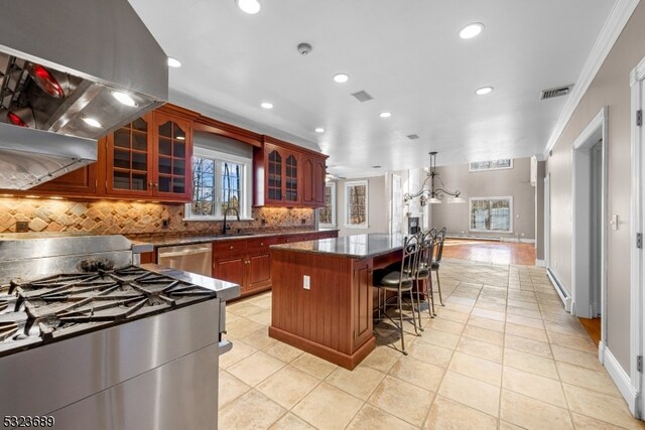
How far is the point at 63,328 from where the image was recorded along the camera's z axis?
712 mm

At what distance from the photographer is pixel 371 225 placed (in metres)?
9.48

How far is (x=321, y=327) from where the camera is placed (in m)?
2.36

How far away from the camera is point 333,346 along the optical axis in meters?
2.28

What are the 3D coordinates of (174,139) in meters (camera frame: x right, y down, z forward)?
(-1.83, -0.94, 3.36)

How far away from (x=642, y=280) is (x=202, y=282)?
250 cm

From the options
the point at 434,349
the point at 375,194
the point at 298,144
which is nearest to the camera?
the point at 434,349

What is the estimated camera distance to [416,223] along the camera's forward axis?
36.1 ft

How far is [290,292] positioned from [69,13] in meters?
2.28

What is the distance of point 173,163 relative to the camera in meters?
3.37

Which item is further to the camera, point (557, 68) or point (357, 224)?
point (357, 224)

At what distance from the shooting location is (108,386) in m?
0.77

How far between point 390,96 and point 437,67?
72 cm

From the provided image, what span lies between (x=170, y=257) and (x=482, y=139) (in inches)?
218

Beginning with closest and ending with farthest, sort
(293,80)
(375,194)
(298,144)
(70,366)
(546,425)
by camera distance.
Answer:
(70,366)
(546,425)
(293,80)
(298,144)
(375,194)

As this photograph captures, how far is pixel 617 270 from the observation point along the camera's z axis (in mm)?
2010

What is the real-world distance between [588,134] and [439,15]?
207 centimetres

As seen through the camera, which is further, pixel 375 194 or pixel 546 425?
pixel 375 194

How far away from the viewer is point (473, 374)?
2.10m

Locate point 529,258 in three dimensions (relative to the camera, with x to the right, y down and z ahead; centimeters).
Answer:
(566, 118, 743)

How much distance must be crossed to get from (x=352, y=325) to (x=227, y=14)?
252 centimetres

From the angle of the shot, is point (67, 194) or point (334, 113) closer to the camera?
point (67, 194)

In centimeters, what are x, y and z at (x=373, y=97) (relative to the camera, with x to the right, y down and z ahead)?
(63, -146, 336)
